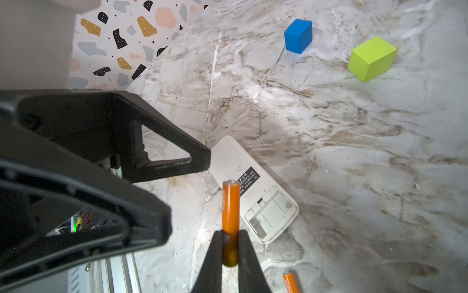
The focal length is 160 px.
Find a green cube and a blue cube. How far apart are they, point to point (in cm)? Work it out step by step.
Green cube: pixel (373, 56), depth ~ 18.4 cm
Blue cube: pixel (298, 34), depth ~ 24.4 cm
Difference across the image ~ 8.5 cm
Depth difference = 24.4 - 18.4 = 6.0 cm
Straight-line distance = sqrt(difference across the image**2 + depth difference**2) = sqrt(8.5**2 + 6.0**2) = 10.4 cm
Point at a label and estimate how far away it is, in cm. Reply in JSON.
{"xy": [251, 176], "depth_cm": 19.7}
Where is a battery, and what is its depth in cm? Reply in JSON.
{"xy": [231, 186], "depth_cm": 9.2}
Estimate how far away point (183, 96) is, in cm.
35.0
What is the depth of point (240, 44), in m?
0.342
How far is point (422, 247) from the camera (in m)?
0.133
